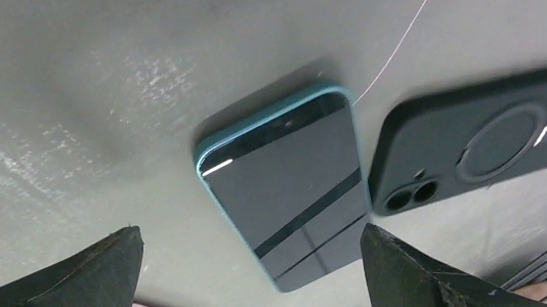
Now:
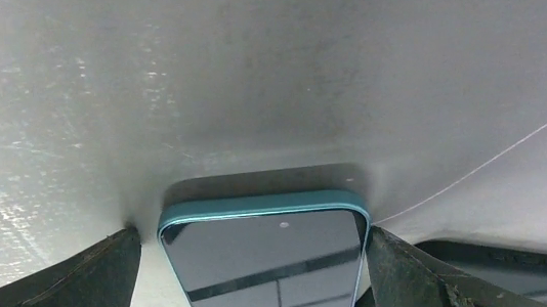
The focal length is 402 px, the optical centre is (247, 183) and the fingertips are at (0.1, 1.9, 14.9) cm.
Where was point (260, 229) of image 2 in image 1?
[273, 135]
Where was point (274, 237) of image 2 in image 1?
[285, 139]
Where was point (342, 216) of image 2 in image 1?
[328, 100]
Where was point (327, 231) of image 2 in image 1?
[321, 120]
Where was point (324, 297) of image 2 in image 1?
[337, 183]
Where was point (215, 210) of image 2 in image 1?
[230, 135]
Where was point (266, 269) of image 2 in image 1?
[289, 171]
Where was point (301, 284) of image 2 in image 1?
[317, 178]
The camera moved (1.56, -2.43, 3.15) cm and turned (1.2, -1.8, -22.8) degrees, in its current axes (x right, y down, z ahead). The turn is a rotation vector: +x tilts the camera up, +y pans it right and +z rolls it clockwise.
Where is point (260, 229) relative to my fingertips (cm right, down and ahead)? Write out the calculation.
In image 1: (273, 135)
Lens distortion: small
With the camera's turn undone = (273, 135) rotated by (-1.2, 1.8, 22.8) degrees = (300, 159)
Shift in y = 159 − 229 = -70 px
Pixels from centre = 159 − 183 = -24 px
Depth = (focal length × move down − pixels from centre × move ahead) ÷ shift = (402 × (-2.43) − (-24) × 3.15) ÷ (-70) = (-976.86 − (-75.6)) ÷ (-70) = -901.26 ÷ (-70) = 12.9 cm
Right of the camera = (x − centre x) × depth ÷ focal length = (260 − 247) × 12.9 ÷ 402 = 0.4 cm
Down from the camera = (y − centre y) × depth ÷ focal length = (229 − 183) × 12.9 ÷ 402 = 1.5 cm
Offset = (right, down, depth) − fingertips = (0.4, 1.5, 12.9) − (0.1, 1.9, 14.9) = (0.3, -0.4, -2.0) cm
Between the fingers? no
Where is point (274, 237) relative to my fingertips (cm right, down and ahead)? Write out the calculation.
In image 1: (285, 139)
Lens distortion: small
With the camera's turn undone = (285, 139) rotated by (-1.2, 1.8, 22.8) degrees = (310, 168)
Shift in y = 168 − 237 = -69 px
Pixels from centre = 168 − 183 = -15 px
Depth = (focal length × move down − pixels from centre × move ahead) ÷ shift = (402 × (-2.43) − (-15) × 3.15) ÷ (-69) = (-976.86 − (-47.25)) ÷ (-69) = -929.61 ÷ (-69) = 13.5 cm
Right of the camera = (x − centre x) × depth ÷ focal length = (274 − 247) × 13.5 ÷ 402 = 0.9 cm
Down from the camera = (y − centre y) × depth ÷ focal length = (237 − 183) × 13.5 ÷ 402 = 1.8 cm
Offset = (right, down, depth) − fingertips = (0.9, 1.8, 13.5) − (0.1, 1.9, 14.9) = (0.8, -0.1, -1.4) cm
Between the fingers? maybe
